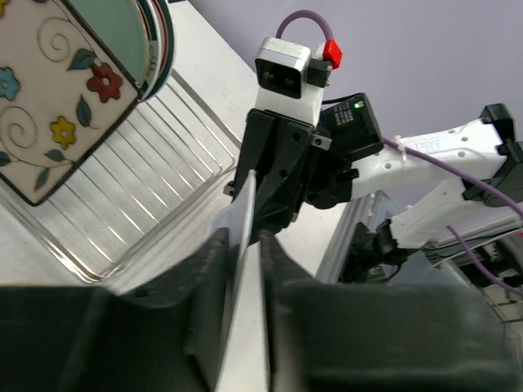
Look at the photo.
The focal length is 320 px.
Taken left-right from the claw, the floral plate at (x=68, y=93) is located 7.6 inches left.
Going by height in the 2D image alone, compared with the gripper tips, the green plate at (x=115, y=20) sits higher.
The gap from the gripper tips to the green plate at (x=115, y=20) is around 15.7 inches.
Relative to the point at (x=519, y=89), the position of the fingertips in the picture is lower.
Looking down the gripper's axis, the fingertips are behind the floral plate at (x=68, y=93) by 8.4 inches.
